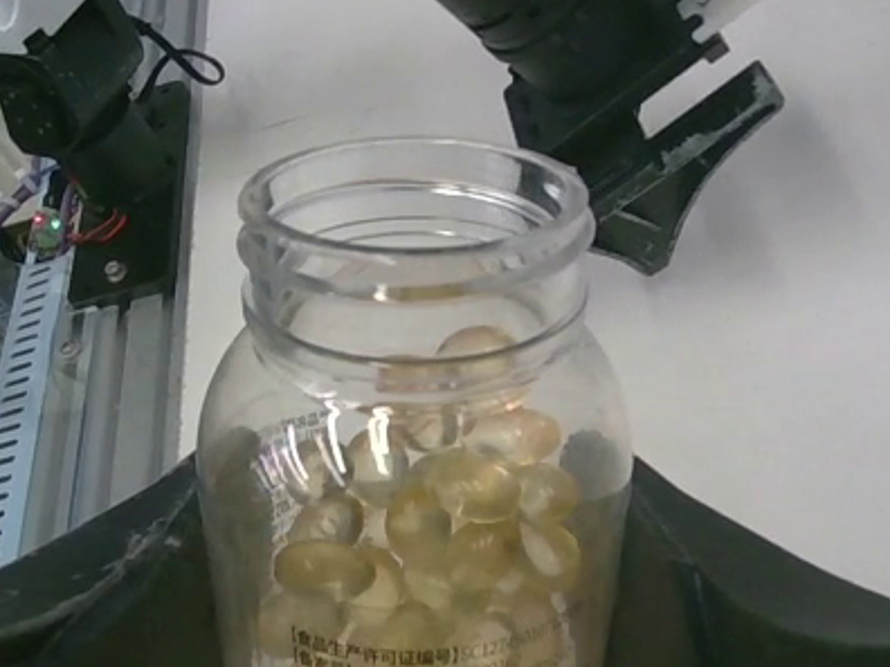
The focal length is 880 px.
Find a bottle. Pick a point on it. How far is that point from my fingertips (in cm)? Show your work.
Where the fingertips would meet: pixel (417, 437), depth ≈ 14.9 cm
Bottle: pixel (414, 452), depth ≈ 8.6 cm
Ahead = object depth - fingertip depth = 8.6 - 14.9 = -6.3 cm
Right of the fingertips ≈ 0.0 cm
Down from the fingertips ≈ -0.6 cm
Total distance = √(ahead² + right² + down²) = √((-6.3)² + 0.0² + (-0.6)²) = 6.3 cm
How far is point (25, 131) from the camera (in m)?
0.510
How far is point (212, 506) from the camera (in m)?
0.098
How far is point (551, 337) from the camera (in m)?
0.086
